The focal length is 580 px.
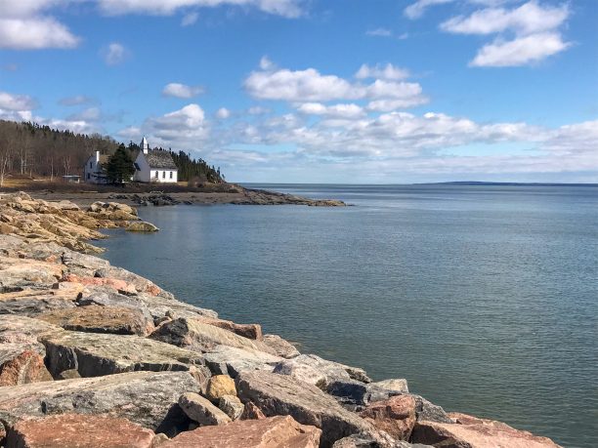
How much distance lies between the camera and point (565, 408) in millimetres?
14117

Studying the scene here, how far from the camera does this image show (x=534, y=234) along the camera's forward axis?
5975cm

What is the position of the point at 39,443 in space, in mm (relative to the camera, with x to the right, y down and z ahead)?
(-3015, 2555, 6754)

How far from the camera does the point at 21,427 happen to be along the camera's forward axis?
7008 mm

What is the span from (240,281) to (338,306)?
7.33 meters

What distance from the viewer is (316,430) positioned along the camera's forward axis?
24.7 feet

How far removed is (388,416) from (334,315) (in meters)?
13.4

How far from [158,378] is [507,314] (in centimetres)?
1771

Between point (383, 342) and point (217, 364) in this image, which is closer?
point (217, 364)

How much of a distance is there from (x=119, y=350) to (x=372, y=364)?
29.0ft

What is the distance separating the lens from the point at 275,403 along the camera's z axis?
26.9ft

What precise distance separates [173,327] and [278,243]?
1365 inches

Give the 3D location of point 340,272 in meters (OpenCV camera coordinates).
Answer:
(2.33, 2.75, 32.66)

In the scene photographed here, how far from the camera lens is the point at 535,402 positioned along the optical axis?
14422mm

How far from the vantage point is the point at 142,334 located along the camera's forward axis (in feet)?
39.4

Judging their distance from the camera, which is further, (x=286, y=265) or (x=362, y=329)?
(x=286, y=265)

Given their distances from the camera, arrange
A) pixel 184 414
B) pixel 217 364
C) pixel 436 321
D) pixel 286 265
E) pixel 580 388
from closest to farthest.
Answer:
1. pixel 184 414
2. pixel 217 364
3. pixel 580 388
4. pixel 436 321
5. pixel 286 265

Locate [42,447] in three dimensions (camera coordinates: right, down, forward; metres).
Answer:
(-2.95, 2.58, 6.69)

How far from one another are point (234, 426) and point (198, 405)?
0.81 m

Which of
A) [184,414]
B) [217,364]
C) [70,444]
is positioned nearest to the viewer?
[70,444]

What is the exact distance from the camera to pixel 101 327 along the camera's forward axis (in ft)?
38.0

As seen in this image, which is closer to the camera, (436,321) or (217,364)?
(217,364)

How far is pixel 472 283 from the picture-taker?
1183 inches
